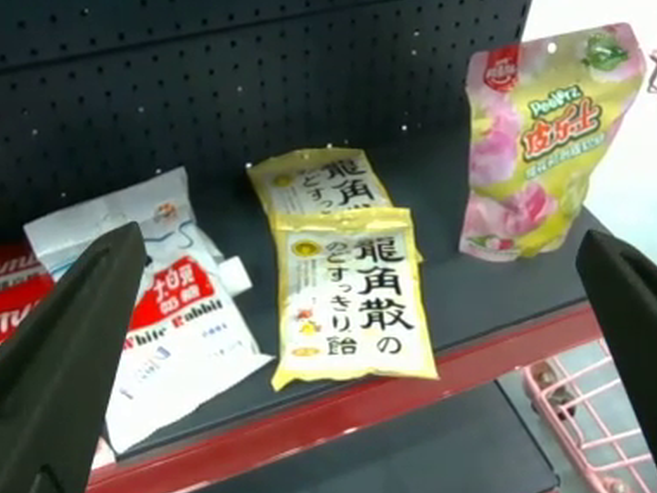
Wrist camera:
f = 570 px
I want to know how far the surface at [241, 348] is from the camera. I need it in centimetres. The camera is 45.5 centimetres from the surface at [241, 348].
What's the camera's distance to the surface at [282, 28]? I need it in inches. Somewhere near 21.5 inches.
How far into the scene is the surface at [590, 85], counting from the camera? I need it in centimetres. It's roughly 48.1 centimetres from the lens.
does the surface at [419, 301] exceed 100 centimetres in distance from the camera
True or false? false
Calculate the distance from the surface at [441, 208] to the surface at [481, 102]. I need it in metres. About 0.163 metres.
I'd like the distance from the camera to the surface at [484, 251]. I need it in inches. Maybe 21.7 inches.
